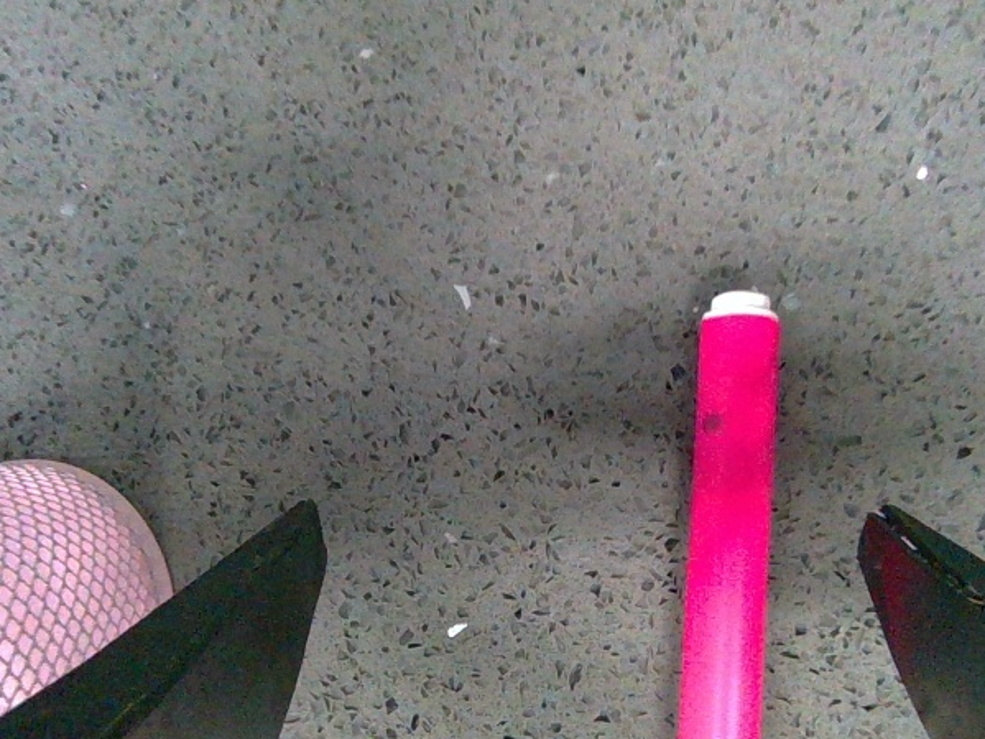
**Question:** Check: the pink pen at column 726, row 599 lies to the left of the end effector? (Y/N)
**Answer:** N.

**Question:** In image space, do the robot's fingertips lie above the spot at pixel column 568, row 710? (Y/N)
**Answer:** Y.

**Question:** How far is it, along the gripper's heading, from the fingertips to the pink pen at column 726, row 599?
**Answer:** 5 millimetres from the fingertips.

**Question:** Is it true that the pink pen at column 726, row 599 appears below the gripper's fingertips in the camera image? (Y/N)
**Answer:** Y.

